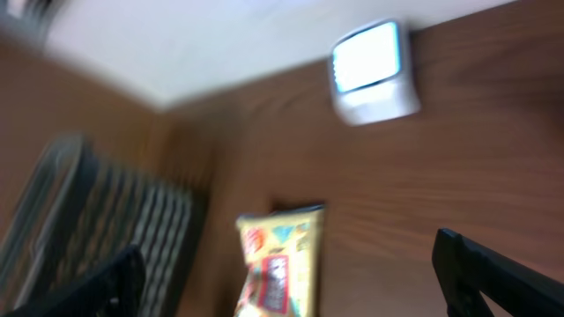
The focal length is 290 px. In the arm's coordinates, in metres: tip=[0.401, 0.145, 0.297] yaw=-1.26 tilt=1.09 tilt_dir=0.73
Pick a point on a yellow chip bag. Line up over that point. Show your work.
Yellow chip bag: pixel (280, 236)
Spot straight below the gripper: (455, 301)
Error right in the picture ≈ -0.200 m
Error up in the picture ≈ 0.090 m
Picture right, in the arm's axes = (cos(yaw), sin(yaw)) = (cos(-1.26), sin(-1.26)) = (0.306, -0.952)
Picture up, in the arm's axes = (-sin(yaw), cos(yaw)) = (0.952, 0.306)
Move = error right * picture right + error up * picture up = -0.200 * (0.306, -0.952) + 0.090 * (0.952, 0.306) = (0.024, 0.218) m
Goal = tip + move = (0.401, 0.145) + (0.024, 0.218) = (0.425, 0.363) m
Distance to move = sqrt(0.024^2 + 0.218^2) = 0.219 m
Lined up before moving (within 0.02 m)? 0.219 >= 0.02, so no
